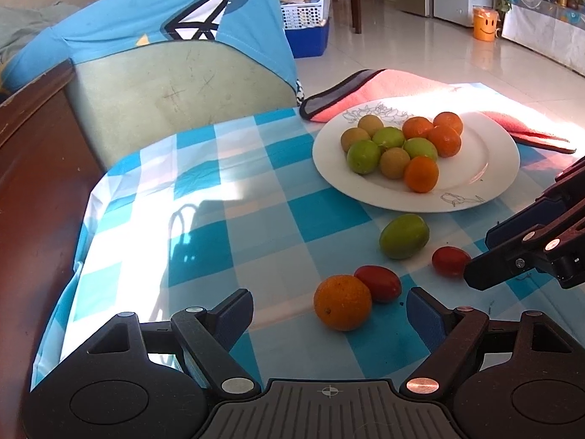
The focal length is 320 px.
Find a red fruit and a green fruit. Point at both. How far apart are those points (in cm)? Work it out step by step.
Red fruit: pixel (379, 282), depth ≈ 18.7 cm
Green fruit: pixel (403, 236), depth ≈ 20.5 cm
Difference across the image ≈ 3.3 cm
Depth difference = 20.5 - 18.7 = 1.8 cm
Distance = sqrt(difference across the image^2 + depth difference^2) = sqrt(3.3^2 + 1.8^2) = 3.8 cm
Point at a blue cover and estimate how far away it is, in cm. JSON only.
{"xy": [174, 36], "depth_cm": 31.1}
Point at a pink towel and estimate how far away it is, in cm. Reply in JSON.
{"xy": [436, 90], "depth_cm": 36.9}
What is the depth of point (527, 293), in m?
0.182
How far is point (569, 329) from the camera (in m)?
0.157
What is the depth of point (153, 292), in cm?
21.5
